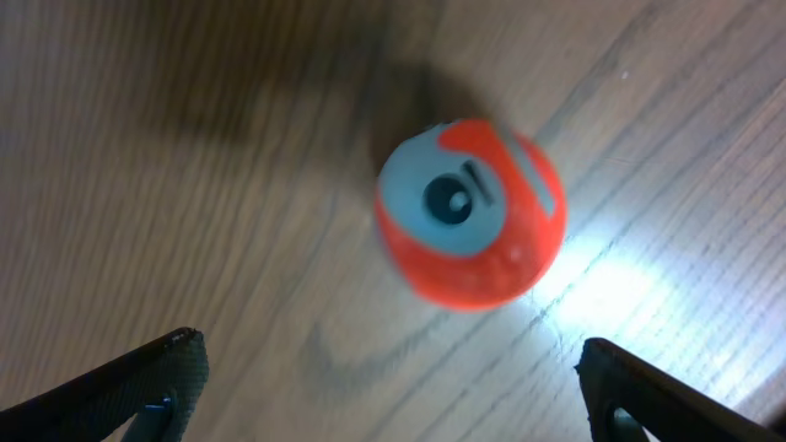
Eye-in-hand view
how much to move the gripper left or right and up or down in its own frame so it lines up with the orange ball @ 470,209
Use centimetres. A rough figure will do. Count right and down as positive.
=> (2, -3)
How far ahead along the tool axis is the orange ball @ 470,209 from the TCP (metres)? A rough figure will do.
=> 0.02
